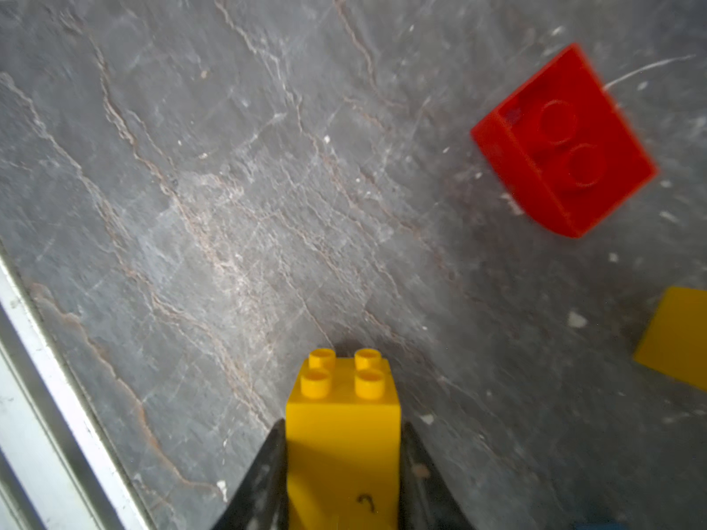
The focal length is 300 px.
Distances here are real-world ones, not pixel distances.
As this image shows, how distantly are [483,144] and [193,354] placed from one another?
0.14m

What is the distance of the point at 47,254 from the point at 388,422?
14.4 cm

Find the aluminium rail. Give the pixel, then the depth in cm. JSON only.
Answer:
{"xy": [9, 366], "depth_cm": 12.0}

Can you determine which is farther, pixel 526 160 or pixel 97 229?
pixel 97 229

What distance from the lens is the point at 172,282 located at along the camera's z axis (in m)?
0.12

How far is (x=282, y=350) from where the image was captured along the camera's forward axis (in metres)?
0.12

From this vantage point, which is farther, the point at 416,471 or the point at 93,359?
the point at 93,359

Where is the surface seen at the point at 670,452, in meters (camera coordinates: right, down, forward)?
(0.133, 0.073, 0.127)

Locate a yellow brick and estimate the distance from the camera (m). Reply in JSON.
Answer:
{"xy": [343, 454], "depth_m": 0.075}

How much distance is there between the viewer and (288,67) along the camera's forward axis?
0.372 ft

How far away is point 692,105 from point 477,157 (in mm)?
84

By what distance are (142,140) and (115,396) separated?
9.8 centimetres

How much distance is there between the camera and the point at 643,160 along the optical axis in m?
0.10

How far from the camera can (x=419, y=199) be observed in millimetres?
117

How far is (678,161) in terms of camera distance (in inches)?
4.65

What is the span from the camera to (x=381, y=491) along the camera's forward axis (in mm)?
75

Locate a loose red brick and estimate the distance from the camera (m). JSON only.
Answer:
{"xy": [563, 141], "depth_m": 0.096}

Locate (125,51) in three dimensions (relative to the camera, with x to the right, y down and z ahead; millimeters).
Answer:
(-87, -76, 112)

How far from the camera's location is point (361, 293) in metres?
0.12

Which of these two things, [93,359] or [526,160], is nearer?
[526,160]
